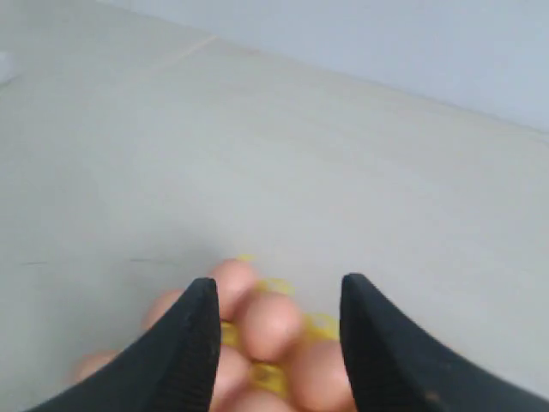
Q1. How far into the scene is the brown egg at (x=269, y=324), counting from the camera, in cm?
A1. Maybe 25.8 cm.

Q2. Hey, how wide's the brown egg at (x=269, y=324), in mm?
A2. Something like 42 mm.

